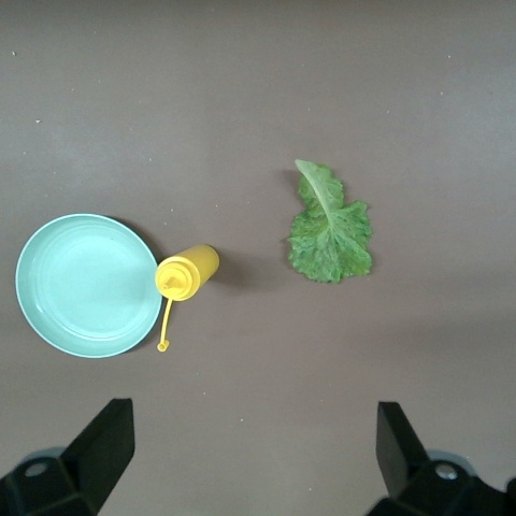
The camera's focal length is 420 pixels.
[INFO] the yellow squeeze bottle side-to-side offset relative to the gripper: 3.6 inches left
[INFO] the lettuce leaf side-to-side offset relative to the gripper: 2.8 inches right
[INFO] jaw tips to the yellow squeeze bottle forward along the gripper's pointing direction: 10.4 inches
[INFO] the lettuce leaf distance along gripper axis: 15.3 inches
